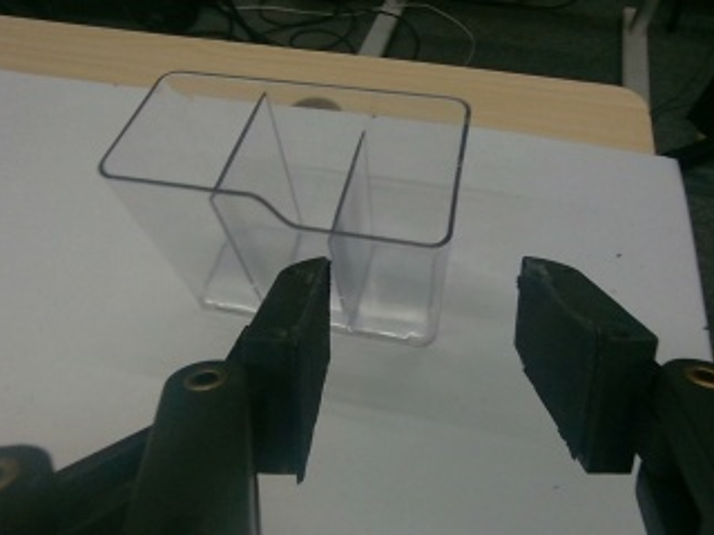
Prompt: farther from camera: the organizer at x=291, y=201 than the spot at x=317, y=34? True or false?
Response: False.

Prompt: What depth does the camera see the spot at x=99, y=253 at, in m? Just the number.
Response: 0.286

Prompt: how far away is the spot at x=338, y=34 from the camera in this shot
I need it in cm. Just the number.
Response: 148.7

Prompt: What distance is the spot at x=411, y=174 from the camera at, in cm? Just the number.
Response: 22.2

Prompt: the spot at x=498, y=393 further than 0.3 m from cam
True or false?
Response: False.

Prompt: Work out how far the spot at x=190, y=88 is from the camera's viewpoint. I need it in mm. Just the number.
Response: 208

